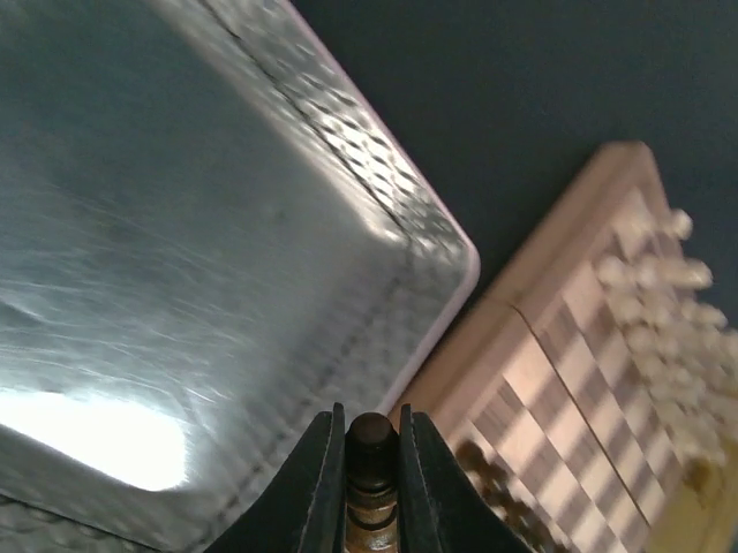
Depth to the point at [571, 73], please. Give it in cm. Round it. Format: JSON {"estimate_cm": 27}
I'd like the distance from the camera to the point at [246, 471]. Give it in cm. Round it. Format: JSON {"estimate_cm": 20}
Of the point at [34, 389] and the point at [381, 311], which sits deeper in the scene? Format: JSON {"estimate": "point at [381, 311]"}
which is nearer, the point at [558, 264] or the point at [249, 220]
Format: JSON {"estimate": "point at [249, 220]"}
So how far away from us is the point at [341, 160] in this picture (cm)? Round it. Format: JSON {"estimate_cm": 19}
Any idea how far the point at [246, 471] is from the point at [249, 220] (cm)? Round it. Format: JSON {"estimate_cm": 11}
Estimate the true distance between the point at [34, 389] and the point at [558, 264]. Give it in cm. Round it. Format: JSON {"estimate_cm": 24}
Calculate the distance from the point at [341, 160] to the point at [381, 311]. Give it in cm. Round it. Format: JSON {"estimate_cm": 7}
